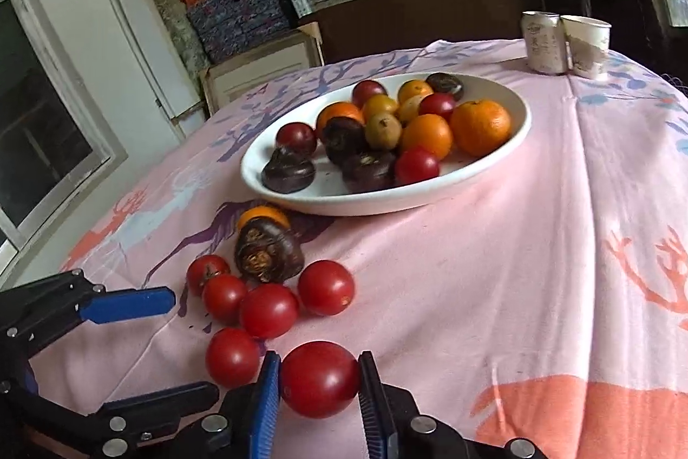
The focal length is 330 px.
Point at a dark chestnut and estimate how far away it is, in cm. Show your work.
Location: (268, 250)
Edge pixels: (235, 249), (301, 249)
Size in pixels = 301 − 235 = 66 px
Real size ≈ 4.0 cm
Depth = focal length × real size ÷ size in pixels = 330 × 4.0 ÷ 66 = 20.0 cm
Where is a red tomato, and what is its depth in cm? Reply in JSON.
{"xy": [319, 378], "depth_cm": 11.1}
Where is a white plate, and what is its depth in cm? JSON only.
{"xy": [450, 181], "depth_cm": 16.9}
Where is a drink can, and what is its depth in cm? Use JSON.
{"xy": [544, 42], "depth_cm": 28.2}
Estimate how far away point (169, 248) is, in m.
0.31
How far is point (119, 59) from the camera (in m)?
1.04
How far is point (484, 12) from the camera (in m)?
0.75
